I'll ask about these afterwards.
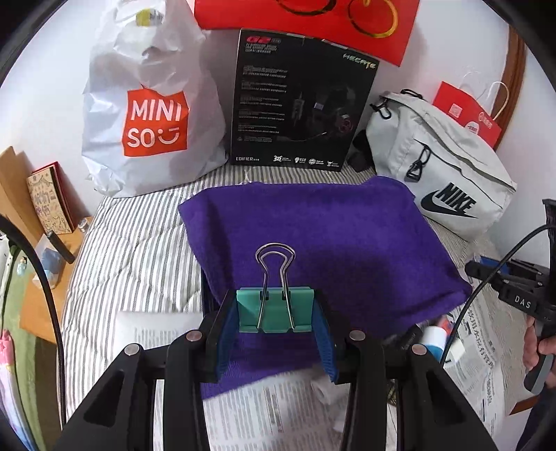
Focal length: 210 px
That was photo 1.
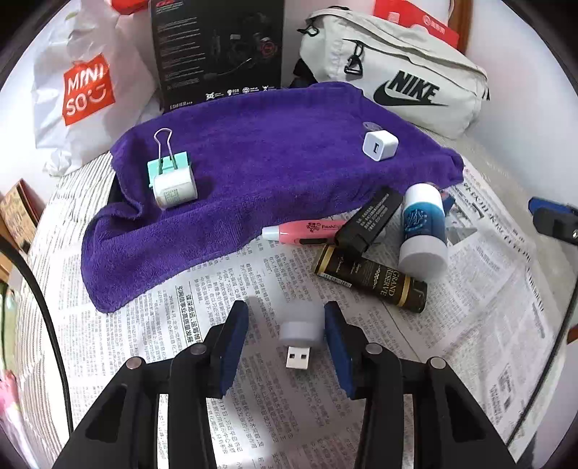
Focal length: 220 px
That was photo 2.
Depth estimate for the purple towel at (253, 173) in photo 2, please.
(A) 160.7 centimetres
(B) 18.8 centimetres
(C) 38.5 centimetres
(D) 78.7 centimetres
B
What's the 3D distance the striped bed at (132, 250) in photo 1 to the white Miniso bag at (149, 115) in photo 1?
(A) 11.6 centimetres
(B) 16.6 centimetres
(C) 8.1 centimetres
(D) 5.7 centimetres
B
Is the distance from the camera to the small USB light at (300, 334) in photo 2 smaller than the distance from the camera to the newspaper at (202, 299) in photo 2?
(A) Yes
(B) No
A
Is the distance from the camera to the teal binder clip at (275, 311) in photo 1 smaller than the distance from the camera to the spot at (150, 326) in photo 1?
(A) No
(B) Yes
B
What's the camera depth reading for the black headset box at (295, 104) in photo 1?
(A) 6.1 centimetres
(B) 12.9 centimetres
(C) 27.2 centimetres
C
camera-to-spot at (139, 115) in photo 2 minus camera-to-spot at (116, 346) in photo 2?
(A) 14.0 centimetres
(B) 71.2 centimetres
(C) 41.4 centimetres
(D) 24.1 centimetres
A
